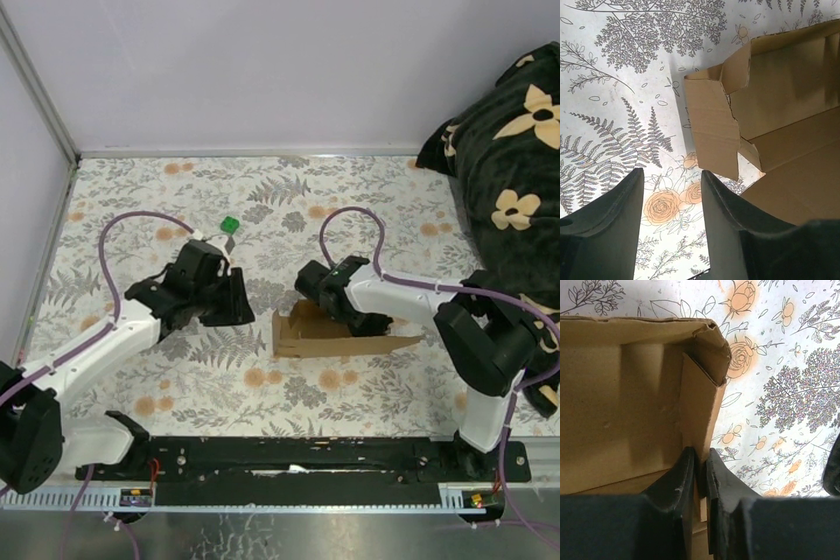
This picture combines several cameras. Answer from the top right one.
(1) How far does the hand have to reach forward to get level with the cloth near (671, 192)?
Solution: Approximately 47 millimeters.
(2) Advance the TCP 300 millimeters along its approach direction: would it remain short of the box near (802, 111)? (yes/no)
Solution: No.
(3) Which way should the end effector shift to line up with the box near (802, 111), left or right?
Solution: Right.
